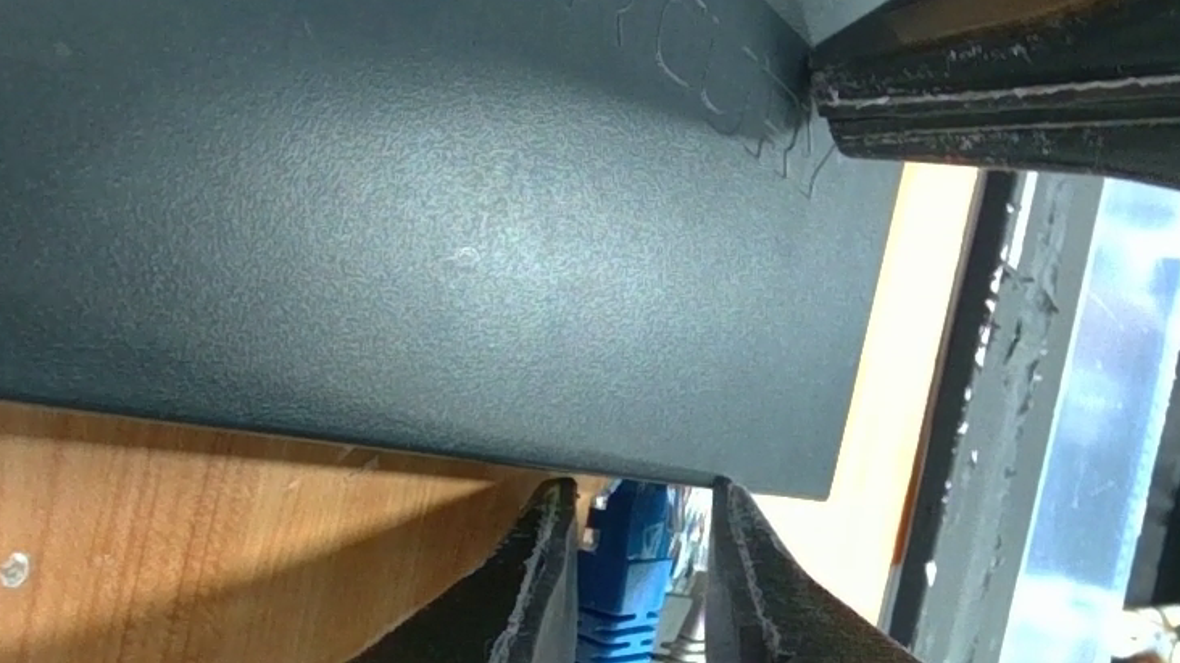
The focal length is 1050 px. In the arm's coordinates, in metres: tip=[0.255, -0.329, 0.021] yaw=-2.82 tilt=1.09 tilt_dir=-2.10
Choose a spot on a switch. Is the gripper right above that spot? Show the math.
Switch: at (281, 134)
Going straight down, the gripper lands at: (641, 518)
Offset right in the image ~ -0.063 m
Offset up in the image ~ 0.054 m
Image right, in the arm's axes = (cos(yaw), sin(yaw)) = (cos(-2.82), sin(-2.82)) = (-0.949, -0.316)
Image up, in the arm's axes = (-sin(yaw), cos(yaw)) = (0.316, -0.949)
Move = offset right * image right + offset up * image up = -0.063 * (-0.949, -0.316) + 0.054 * (0.316, -0.949) = (0.077, -0.031) m
Target = tip + move = (0.255, -0.329) + (0.077, -0.031) = (0.332, -0.360) m
Distance to move = sqrt(0.077**2 + (-0.031)**2) = 0.083 m
Lined up (within 0.02 m)? 0.083 >= 0.02, so no
